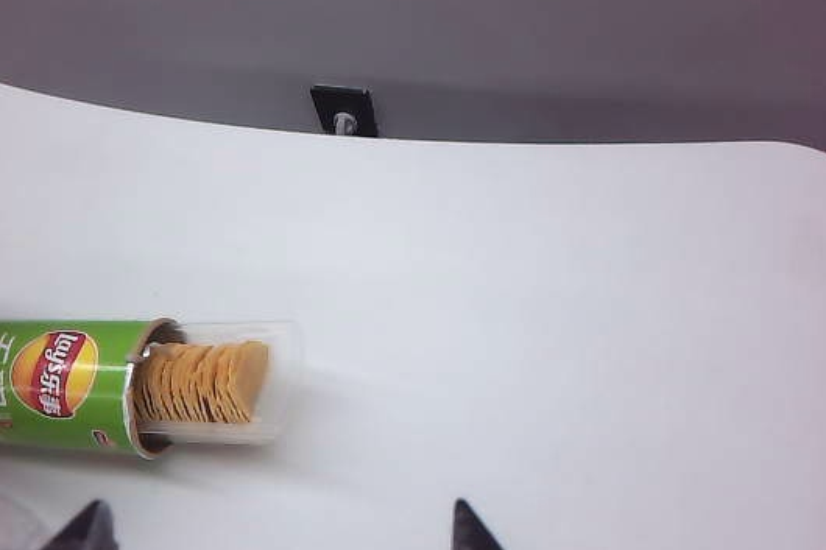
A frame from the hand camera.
Between the chips near 204,382 and the tub near 11,385, the closer to the fingers is the chips.
Distance from the claw tips to the container near 281,360 is estimated at 12.2 inches.
